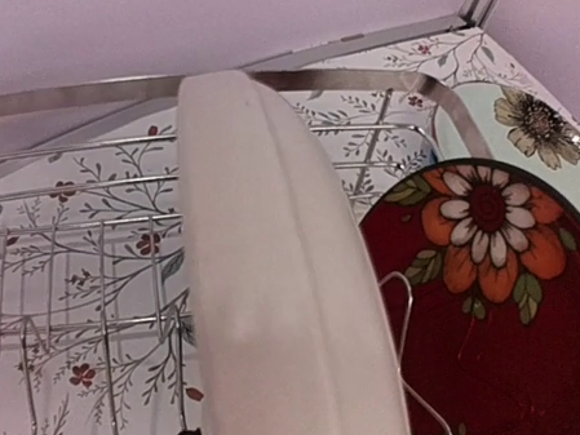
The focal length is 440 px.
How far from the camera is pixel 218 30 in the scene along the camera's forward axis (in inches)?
13.16

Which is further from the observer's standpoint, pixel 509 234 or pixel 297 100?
pixel 297 100

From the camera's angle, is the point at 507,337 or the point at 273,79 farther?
the point at 273,79

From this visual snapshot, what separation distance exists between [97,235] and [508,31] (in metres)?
0.55

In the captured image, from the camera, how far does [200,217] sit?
72 millimetres

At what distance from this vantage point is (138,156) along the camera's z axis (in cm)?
29.7

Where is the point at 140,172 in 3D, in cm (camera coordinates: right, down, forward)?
(-10.3, -3.1, 29.1)

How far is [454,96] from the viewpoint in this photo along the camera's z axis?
21.0cm

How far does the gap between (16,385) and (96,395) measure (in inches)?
1.96

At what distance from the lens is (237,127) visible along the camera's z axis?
0.08 metres

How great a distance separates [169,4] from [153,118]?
87 mm

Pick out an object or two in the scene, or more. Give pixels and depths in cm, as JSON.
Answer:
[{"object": "dark red plate", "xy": [518, 349], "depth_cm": 14.6}, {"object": "white plate", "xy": [288, 311], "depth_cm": 6.7}, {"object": "rack", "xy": [21, 101], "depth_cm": 17.4}]

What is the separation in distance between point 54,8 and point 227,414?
27.5 cm

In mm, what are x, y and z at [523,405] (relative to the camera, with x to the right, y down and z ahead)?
(86, 69, 137)

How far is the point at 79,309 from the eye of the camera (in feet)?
0.77

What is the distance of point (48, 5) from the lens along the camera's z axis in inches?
8.95

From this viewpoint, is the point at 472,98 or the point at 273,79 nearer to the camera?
the point at 273,79

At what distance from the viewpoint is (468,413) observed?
0.16m
